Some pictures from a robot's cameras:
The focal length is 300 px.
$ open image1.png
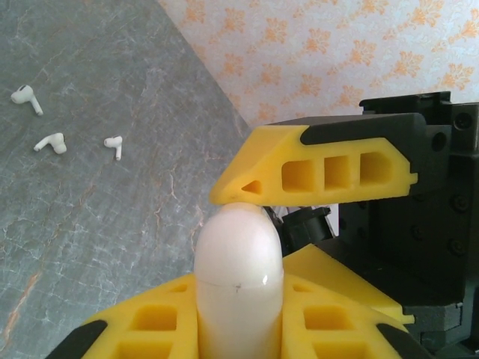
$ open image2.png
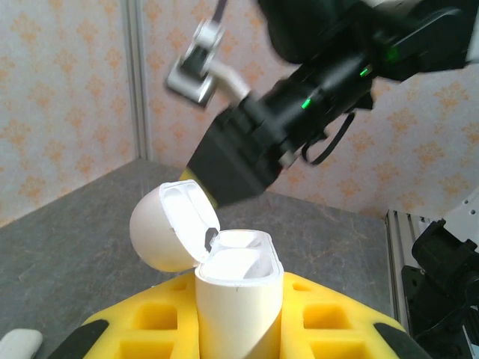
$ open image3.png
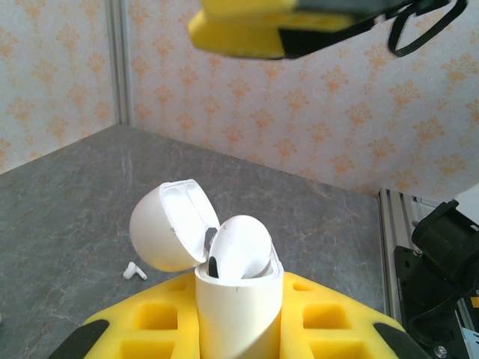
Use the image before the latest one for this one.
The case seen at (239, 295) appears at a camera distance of 0.061 m.
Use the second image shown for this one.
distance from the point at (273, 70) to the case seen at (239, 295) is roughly 0.706 m
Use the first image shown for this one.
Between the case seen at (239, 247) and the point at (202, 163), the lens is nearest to the case seen at (239, 247).
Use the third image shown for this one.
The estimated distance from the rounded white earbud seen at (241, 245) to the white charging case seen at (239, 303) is 0.013 m.
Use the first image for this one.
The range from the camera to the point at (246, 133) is 0.686 m.
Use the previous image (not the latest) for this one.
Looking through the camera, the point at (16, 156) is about 0.591 m away.
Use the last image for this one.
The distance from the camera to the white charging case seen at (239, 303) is 0.061 m.
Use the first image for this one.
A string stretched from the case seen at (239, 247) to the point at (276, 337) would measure 0.022 m.
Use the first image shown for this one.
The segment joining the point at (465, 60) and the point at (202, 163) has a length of 0.545 m.
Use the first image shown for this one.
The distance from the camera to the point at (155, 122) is 0.464 m.
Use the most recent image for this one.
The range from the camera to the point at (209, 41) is 0.180 m.
